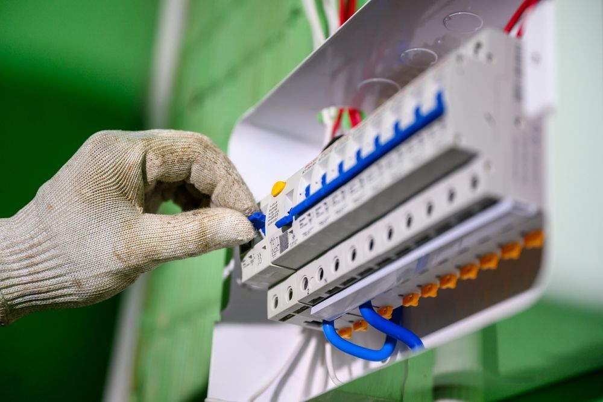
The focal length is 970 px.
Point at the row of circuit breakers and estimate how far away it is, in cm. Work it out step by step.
Location: (412, 203)
Opposite edges: (272, 319), (520, 114)
Apparent span = sqrt((520 - 272)**2 + (319 - 114)**2) = 322 px
Actual span ~ 16.5 cm
Distance from the camera = focal length * actual span / apparent span = 970 * 16.5 / 322 = 49.7 cm
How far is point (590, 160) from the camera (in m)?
0.459
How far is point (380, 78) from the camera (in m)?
0.646
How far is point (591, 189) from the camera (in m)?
0.457
